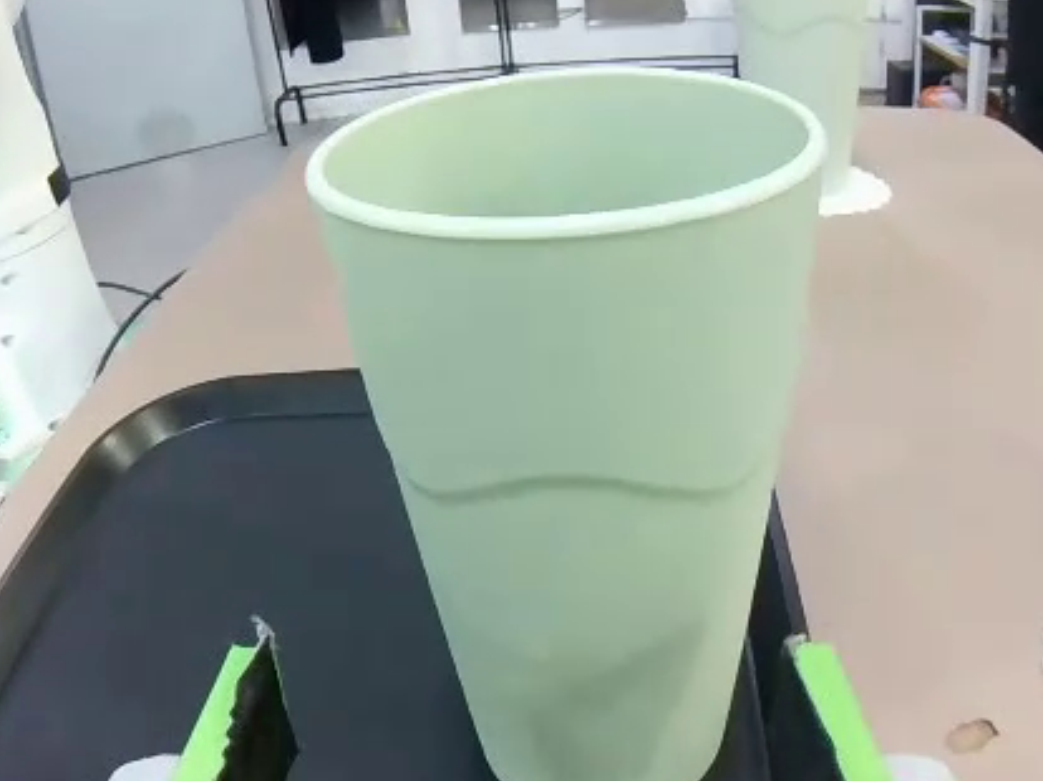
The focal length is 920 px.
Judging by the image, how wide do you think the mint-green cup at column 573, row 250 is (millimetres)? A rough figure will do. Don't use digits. sixty-nine millimetres
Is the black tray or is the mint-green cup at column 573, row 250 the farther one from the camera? the black tray
